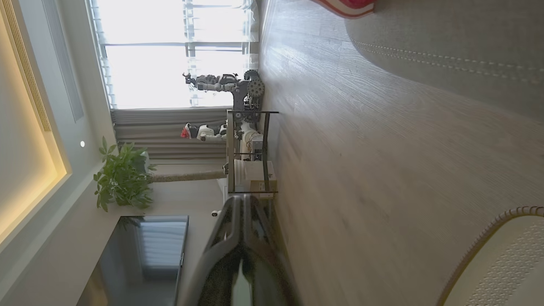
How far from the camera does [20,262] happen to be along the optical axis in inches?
91.24

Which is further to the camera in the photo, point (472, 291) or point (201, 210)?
point (201, 210)

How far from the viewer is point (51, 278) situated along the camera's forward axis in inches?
95.29

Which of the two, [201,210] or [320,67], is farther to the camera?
[201,210]

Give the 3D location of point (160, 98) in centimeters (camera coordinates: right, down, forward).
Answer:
(-167.0, -82.2, 392.0)

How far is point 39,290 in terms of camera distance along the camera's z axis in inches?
90.16

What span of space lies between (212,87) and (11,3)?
2197 mm

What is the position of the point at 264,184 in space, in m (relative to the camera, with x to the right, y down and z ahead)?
(-0.075, 0.288, 2.434)

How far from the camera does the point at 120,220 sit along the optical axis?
315.6 centimetres

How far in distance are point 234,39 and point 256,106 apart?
1.02 meters

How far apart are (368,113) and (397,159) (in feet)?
0.73

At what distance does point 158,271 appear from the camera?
2.52 meters

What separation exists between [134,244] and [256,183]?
1.60 meters

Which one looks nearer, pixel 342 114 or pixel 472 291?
pixel 472 291

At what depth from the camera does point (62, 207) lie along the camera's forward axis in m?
3.08

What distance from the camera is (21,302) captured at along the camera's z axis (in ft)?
7.06

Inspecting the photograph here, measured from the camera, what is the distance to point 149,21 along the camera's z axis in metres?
3.49

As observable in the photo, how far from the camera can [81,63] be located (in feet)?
11.38

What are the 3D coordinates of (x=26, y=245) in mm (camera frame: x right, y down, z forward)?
(-2507, 951, 2438)

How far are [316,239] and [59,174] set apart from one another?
132.59 inches

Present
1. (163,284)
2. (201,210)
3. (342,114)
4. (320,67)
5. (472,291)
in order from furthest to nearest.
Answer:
(201,210) → (163,284) → (320,67) → (342,114) → (472,291)

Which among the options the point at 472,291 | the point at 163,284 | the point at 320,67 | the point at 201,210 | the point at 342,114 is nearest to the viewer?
the point at 472,291

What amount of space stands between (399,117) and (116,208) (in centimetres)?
369.5
